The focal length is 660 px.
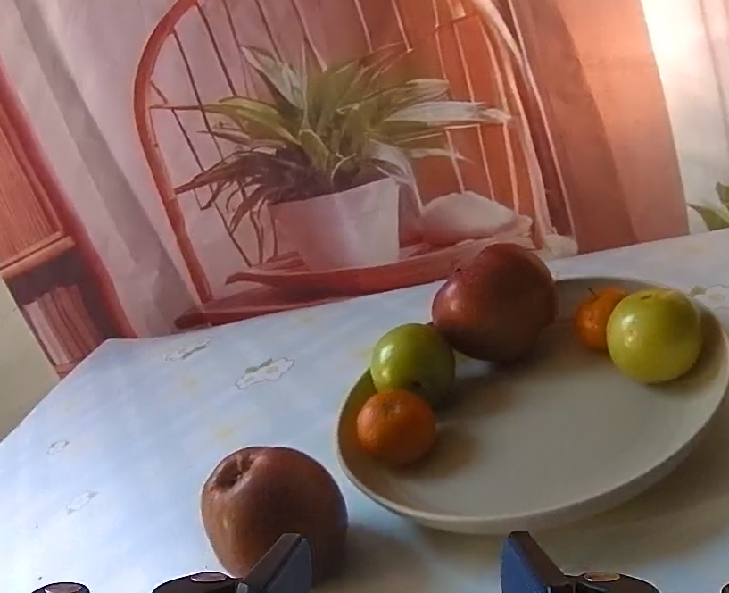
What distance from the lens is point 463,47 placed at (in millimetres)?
546

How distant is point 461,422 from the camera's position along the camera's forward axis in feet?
1.095

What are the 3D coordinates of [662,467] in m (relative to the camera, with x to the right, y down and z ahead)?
(0.110, 0.061, 0.223)

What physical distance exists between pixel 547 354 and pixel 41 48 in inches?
25.04

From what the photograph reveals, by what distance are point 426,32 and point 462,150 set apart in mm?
112

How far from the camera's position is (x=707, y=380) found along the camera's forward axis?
27.3 cm

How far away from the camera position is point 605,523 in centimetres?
24.0

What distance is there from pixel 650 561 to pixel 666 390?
4.01 inches

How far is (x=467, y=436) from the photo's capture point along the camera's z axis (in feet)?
1.056

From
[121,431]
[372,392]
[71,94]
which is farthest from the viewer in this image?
[71,94]

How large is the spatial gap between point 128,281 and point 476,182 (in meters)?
0.436

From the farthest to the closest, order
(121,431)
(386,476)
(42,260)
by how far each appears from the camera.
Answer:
(42,260), (121,431), (386,476)

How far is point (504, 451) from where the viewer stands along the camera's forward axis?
301mm

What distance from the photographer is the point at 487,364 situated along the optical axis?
37.2 cm

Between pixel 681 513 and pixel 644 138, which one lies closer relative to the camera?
pixel 681 513

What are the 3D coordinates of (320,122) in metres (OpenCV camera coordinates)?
(-0.042, -0.164, 0.617)

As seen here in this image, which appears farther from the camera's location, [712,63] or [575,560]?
[712,63]

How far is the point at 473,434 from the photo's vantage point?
32.2cm

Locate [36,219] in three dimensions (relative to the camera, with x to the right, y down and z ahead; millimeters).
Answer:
(-414, -108, 771)

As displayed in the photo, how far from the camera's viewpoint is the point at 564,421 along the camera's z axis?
304 millimetres

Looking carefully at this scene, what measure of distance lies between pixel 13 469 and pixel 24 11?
49.6 centimetres

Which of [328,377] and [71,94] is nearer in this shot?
[328,377]

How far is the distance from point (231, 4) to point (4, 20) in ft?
0.988
